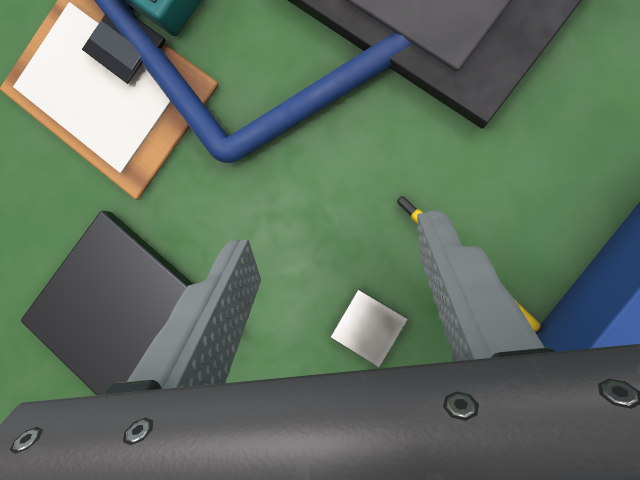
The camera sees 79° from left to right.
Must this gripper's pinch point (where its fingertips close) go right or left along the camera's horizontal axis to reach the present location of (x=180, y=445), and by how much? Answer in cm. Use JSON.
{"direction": "left", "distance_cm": 2.7}

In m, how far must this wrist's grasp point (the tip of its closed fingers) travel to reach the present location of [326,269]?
0.20

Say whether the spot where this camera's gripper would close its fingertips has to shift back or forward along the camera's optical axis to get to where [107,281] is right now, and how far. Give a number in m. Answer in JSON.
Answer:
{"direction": "forward", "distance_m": 0.216}

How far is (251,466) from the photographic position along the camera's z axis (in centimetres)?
5.3

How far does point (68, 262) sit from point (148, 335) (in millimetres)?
109

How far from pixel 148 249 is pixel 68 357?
0.13 m

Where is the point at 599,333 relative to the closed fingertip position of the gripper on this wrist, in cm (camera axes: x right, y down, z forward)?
(17.3, 5.6, 9.5)

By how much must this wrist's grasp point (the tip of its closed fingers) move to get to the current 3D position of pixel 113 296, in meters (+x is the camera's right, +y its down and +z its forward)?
(-0.201, 0.050, 0.214)

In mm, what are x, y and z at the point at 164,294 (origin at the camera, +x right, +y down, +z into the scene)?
(-144, 51, 359)

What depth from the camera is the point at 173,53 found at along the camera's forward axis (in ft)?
1.24

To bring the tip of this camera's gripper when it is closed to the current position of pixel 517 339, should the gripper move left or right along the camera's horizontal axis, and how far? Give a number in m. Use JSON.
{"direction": "right", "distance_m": 0.035}

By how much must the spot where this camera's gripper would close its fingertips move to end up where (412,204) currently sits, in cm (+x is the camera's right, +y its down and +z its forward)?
(7.4, -3.4, 18.3)

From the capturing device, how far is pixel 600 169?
0.32 m

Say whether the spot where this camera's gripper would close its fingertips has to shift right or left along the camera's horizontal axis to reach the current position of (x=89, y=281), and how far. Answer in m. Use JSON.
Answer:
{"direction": "left", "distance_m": 0.227}

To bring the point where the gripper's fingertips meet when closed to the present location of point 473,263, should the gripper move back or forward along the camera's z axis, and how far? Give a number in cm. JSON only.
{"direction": "back", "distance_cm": 4.6}

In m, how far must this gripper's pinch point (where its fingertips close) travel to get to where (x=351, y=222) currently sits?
0.20

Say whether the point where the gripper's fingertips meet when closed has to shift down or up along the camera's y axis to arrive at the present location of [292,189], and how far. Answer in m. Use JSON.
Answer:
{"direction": "up", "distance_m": 0.050}

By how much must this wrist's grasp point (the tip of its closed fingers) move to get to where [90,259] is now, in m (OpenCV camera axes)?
(-0.226, 0.015, 0.219)

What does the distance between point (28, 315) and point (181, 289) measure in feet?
0.53

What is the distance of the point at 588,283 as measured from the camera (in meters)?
0.30
